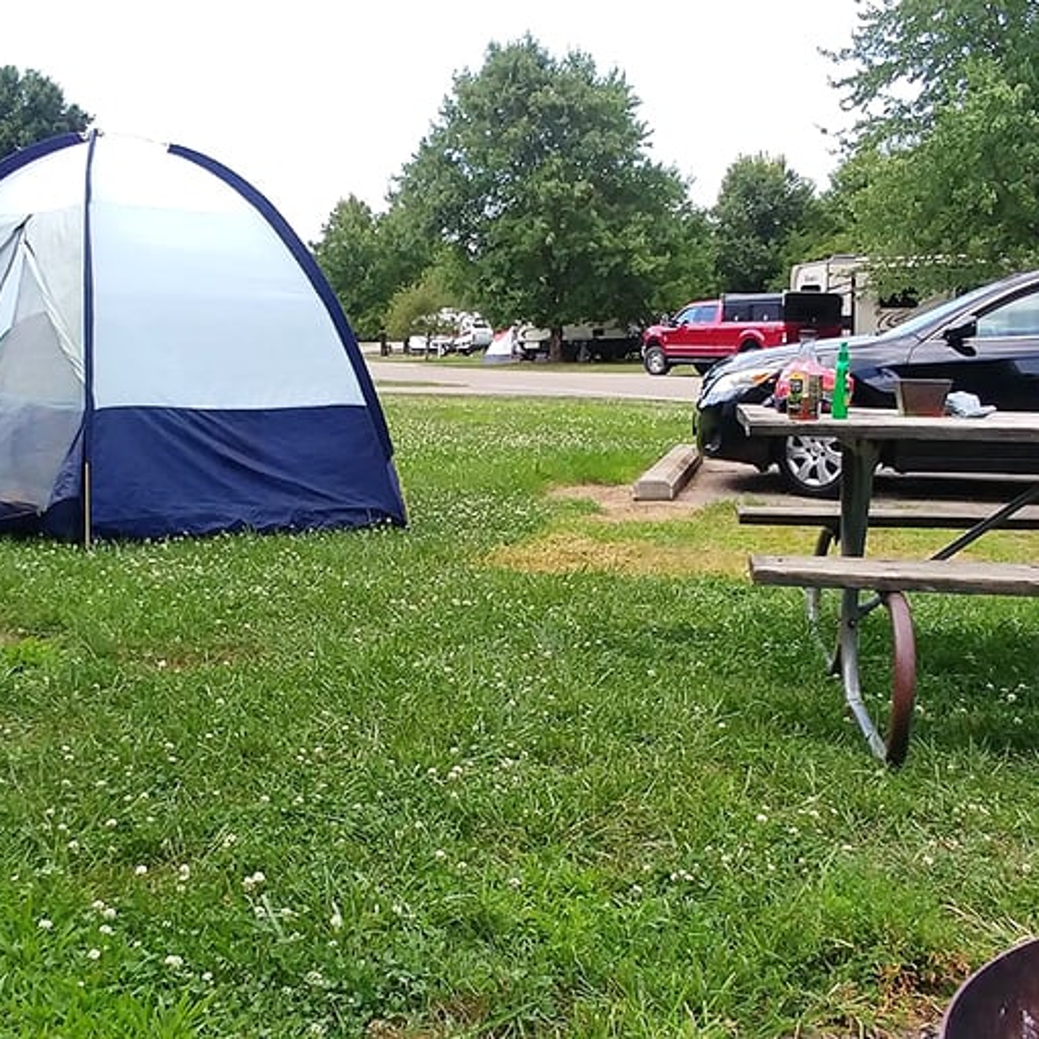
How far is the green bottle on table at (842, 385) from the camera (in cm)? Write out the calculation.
Edges: (845, 341), (839, 419)
True size ≈ 25.9 cm
Size in the image = sqrt((845 - 839)^2 + (419 - 341)^2) = 78 px
Focal length ≈ 1110 px
Depth = focal length * true size / size in the image = 1110 * 25.9 / 78 = 368.6 cm
